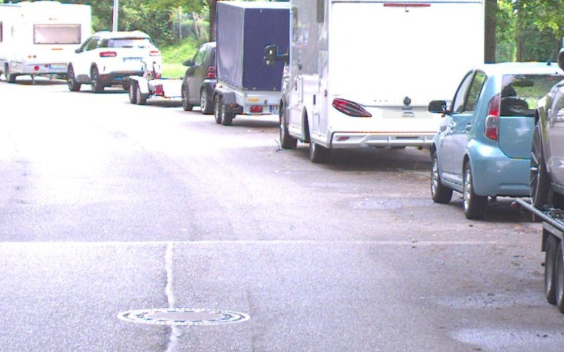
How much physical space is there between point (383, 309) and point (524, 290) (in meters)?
1.44

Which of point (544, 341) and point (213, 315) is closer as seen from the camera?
point (544, 341)

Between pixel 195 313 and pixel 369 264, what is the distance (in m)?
3.66

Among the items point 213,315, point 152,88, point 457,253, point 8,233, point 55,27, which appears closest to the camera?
point 213,315

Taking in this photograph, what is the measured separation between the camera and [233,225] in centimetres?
2066

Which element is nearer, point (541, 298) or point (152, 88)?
point (541, 298)

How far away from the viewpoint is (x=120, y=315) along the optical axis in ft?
43.4

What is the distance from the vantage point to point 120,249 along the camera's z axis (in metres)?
18.2

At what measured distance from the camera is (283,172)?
29.3m

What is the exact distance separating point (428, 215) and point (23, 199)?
4.66m

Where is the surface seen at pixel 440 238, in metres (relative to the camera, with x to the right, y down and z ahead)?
(1.37, 0.54, 19.26)

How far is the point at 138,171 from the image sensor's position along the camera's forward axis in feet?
96.2

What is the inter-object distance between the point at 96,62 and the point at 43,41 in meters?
5.80

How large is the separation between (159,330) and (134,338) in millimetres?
452

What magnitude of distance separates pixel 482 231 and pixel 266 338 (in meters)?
8.00

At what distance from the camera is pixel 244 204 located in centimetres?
2313

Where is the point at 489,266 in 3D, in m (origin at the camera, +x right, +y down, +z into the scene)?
(1.56, 0.68, 16.84)

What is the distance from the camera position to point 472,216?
72.7 feet

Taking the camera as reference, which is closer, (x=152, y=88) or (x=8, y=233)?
(x=8, y=233)

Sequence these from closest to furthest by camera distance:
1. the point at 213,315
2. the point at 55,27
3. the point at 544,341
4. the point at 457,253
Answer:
1. the point at 544,341
2. the point at 213,315
3. the point at 457,253
4. the point at 55,27

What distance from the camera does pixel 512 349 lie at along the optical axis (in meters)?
12.1

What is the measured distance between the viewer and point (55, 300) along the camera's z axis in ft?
46.0

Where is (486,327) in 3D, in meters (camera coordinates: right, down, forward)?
(1.18, 0.87, 12.94)
